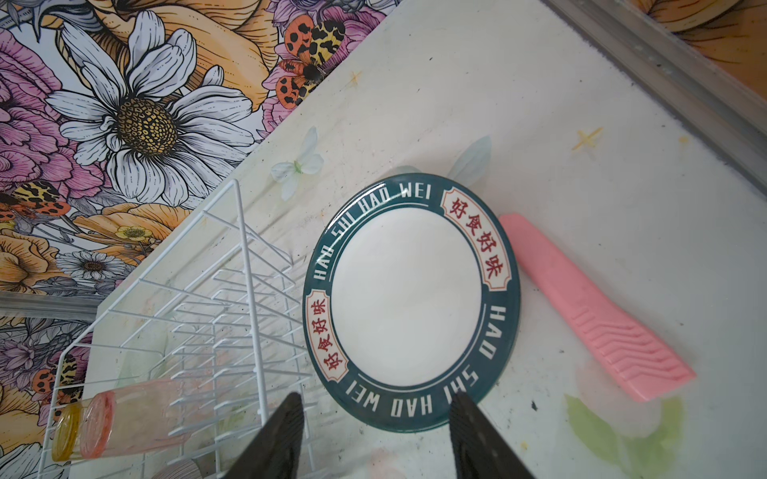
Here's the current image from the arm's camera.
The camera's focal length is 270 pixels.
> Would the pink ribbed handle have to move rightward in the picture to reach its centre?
no
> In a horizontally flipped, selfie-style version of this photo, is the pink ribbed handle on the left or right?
left
